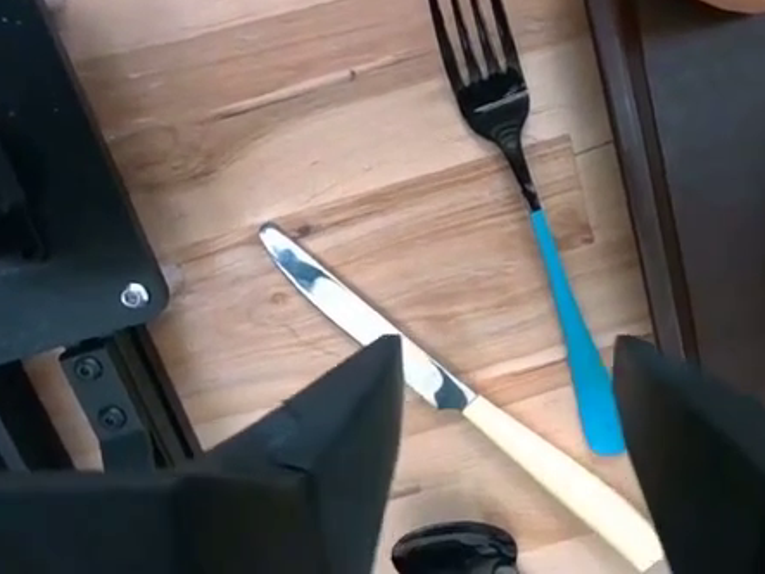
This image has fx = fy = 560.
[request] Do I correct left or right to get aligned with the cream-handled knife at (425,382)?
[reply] left
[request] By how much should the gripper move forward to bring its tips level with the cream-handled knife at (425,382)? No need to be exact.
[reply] 10 cm
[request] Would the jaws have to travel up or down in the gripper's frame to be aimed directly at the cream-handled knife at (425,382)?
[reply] down
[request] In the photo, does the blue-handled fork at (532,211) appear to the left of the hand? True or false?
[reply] false
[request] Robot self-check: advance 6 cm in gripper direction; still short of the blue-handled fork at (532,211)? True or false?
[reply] true
